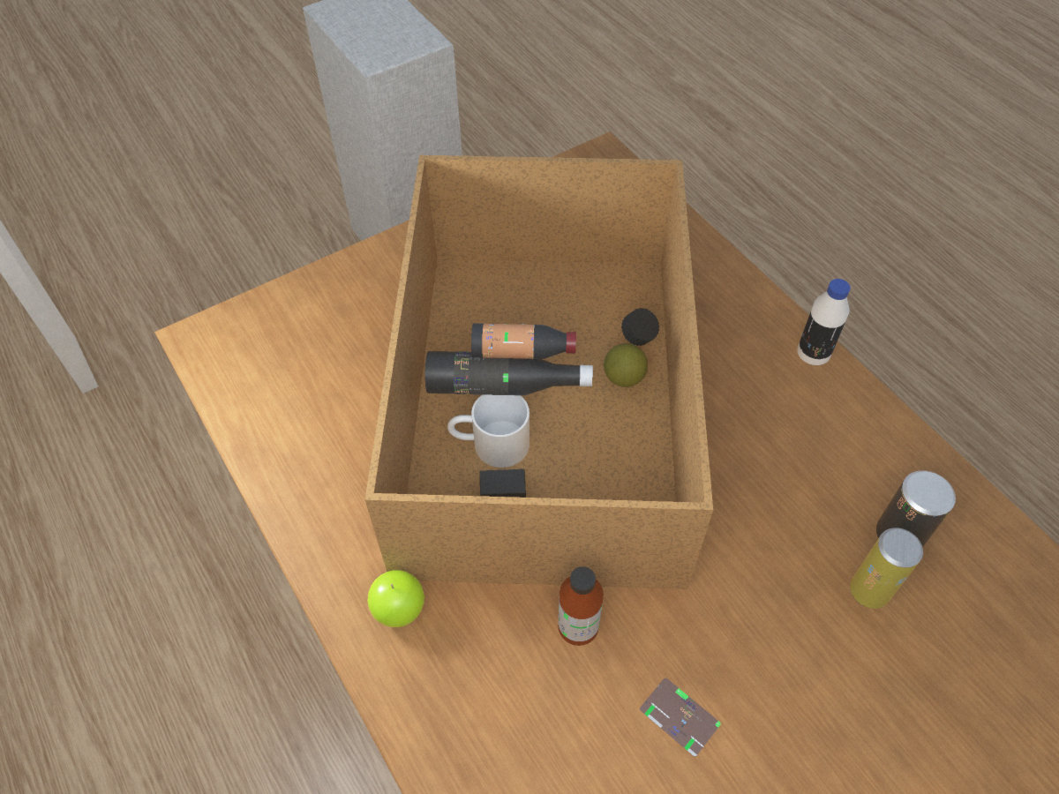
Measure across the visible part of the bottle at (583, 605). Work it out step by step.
Real size ≈ 5.1 cm
Opposite edges: (558, 604), (601, 607)
Size in the image = √((601 - 558)² + (607 - 604)²) = 43 px
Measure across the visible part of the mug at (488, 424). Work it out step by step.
Real size ≈ 9.9 cm
Opposite edges: (488, 395), (488, 464)
Size in the image = 464 - 395 = 69 px
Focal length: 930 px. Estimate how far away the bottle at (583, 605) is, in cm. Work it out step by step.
Distance = focal length · real size / size in the image = 930 · 5.1 / 43 = 110.3 cm
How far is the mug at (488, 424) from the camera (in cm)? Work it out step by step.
Distance = focal length · real size / size in the image = 930 · 9.9 / 69 = 133.4 cm
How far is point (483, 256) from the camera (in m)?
1.580
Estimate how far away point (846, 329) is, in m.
2.584
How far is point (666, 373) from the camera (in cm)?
144.4
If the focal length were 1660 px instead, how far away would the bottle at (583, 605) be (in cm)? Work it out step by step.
Distance = focal length · real size / size in the image = 1660 · 5.1 / 43 = 196.9 cm
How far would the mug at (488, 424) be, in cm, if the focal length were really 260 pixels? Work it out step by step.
Distance = focal length · real size / size in the image = 260 · 9.9 / 69 = 37.3 cm
